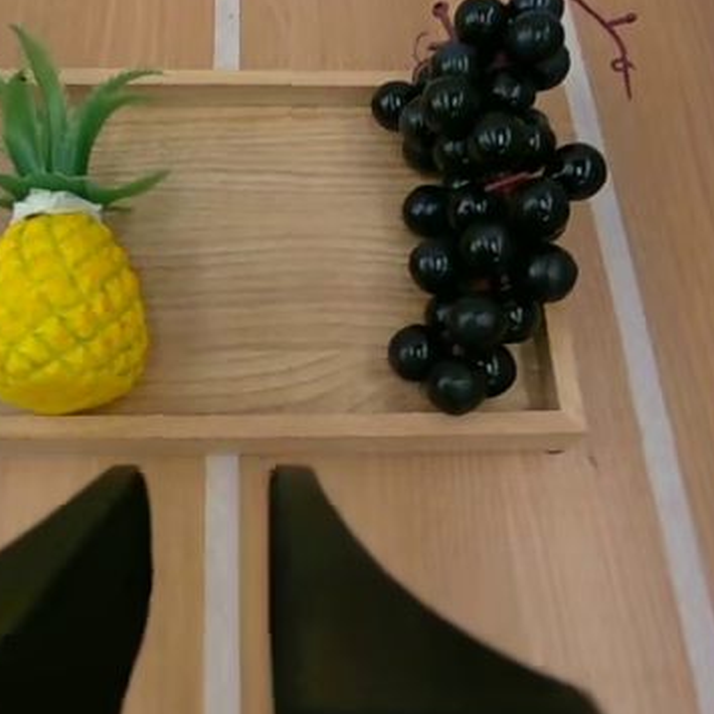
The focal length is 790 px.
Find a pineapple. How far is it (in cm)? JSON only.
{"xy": [57, 308], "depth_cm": 24.3}
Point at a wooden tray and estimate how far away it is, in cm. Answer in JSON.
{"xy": [272, 244], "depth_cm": 31.9}
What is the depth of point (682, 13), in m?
0.387
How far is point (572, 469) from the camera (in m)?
0.292
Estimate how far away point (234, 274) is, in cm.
31.3
